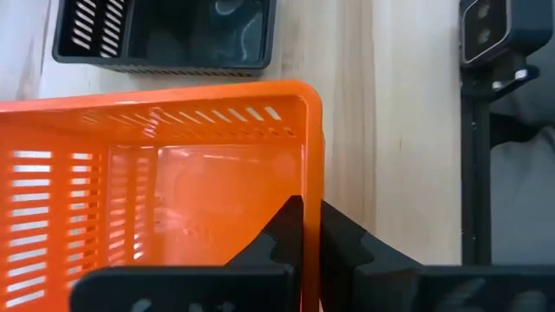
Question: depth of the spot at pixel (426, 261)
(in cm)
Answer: The camera's distance to the spot at pixel (426, 261) comes out to 22.1 centimetres.

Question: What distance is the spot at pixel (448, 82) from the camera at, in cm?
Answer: In this image, the depth of the spot at pixel (448, 82) is roughly 23.2 centimetres.

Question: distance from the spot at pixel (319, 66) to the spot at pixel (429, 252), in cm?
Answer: A string stretched from the spot at pixel (319, 66) to the spot at pixel (429, 252) would measure 17.7 centimetres.

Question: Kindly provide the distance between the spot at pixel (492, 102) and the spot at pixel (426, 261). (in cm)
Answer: In the real scene, the spot at pixel (492, 102) and the spot at pixel (426, 261) are separated by 13.5 centimetres, point to point.

